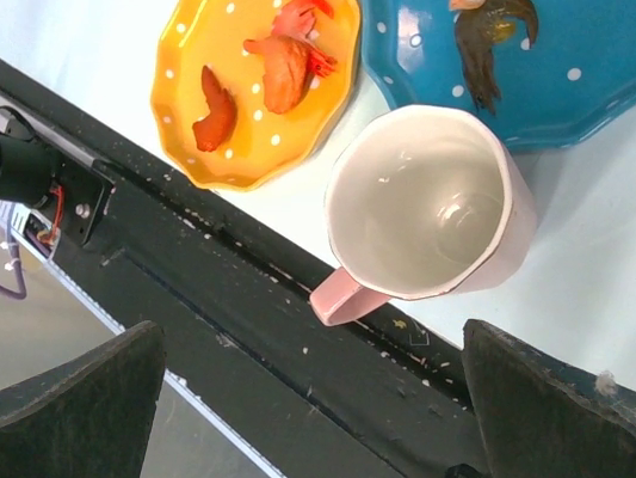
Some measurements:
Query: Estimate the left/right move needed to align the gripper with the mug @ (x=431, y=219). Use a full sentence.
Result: The side offset from the fingertips to the mug @ (x=431, y=219) works out to 7.0cm to the right.
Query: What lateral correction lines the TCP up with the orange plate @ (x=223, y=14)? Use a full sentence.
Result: In the left-right direction, the orange plate @ (x=223, y=14) is displaced from the claw by 7.4cm to the left.
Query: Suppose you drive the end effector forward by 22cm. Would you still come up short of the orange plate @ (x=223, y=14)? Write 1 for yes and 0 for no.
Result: 1
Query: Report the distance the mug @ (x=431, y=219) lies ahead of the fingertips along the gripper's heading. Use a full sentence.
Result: The fingertips would come level with the mug @ (x=431, y=219) after a forward move of 13.7cm.
